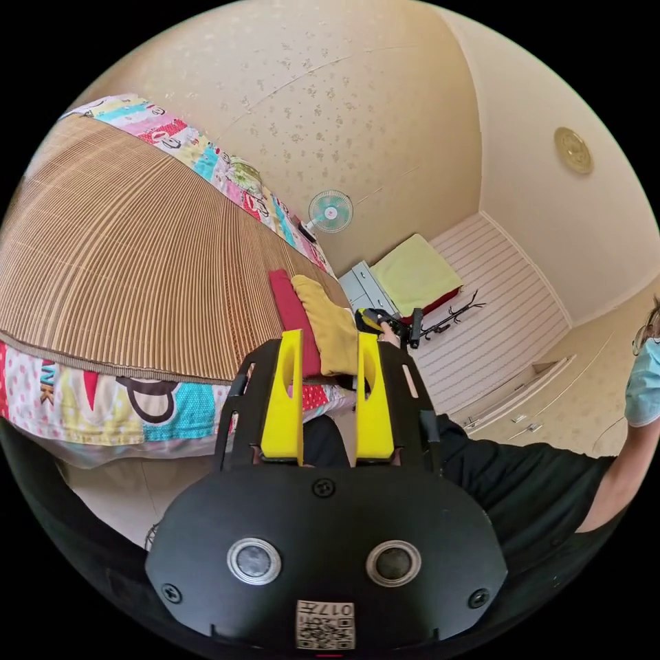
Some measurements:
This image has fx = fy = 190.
Seen from the camera, the point at x=441, y=355 lies at a depth of 242 centimetres.
Straight-line distance, the point at x=489, y=415 to the point at x=320, y=348: 196 centimetres.
Of the point at x=403, y=213 and the point at x=489, y=415, the one sitting further away is the point at x=403, y=213.
The distance from the camera to the point at x=315, y=232 is 184 centimetres.
